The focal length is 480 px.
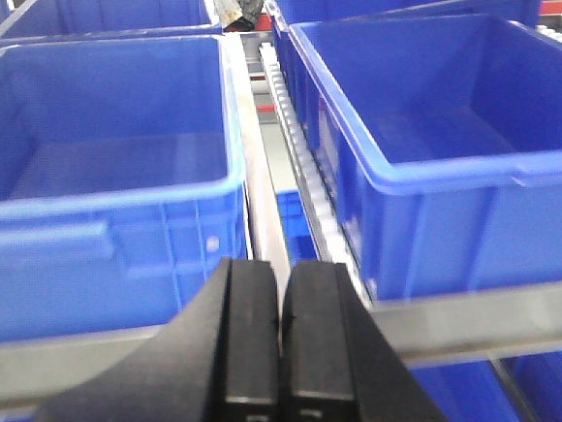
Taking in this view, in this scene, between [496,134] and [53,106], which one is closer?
[53,106]

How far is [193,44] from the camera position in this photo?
0.687 m

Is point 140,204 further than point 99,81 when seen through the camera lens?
No

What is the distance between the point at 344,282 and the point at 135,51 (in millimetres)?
666

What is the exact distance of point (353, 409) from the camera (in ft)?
0.248

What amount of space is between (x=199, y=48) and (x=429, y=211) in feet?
1.446

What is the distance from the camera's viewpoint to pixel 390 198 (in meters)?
0.402

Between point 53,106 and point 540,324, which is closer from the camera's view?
point 540,324

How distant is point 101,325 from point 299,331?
0.397 meters

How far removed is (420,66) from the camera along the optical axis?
2.653 feet

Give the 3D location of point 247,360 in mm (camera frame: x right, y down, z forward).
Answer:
(-6, 27, 87)

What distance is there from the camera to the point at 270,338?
94 millimetres

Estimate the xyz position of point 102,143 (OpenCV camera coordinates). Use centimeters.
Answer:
(-28.6, -10.9, 75.7)

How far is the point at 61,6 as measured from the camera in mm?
1106

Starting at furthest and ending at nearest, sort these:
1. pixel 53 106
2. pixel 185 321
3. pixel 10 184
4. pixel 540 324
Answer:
pixel 53 106, pixel 10 184, pixel 540 324, pixel 185 321

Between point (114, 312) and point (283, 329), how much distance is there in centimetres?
37.5

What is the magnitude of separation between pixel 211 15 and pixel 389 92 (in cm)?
33.1

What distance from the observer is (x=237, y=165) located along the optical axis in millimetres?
407

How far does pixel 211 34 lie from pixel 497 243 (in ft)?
1.672

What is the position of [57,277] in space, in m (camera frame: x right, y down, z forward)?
(-0.186, 0.056, 0.400)

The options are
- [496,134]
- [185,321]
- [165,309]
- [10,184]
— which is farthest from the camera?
[496,134]

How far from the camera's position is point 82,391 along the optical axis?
0.067 m

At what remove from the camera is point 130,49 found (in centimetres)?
68.2
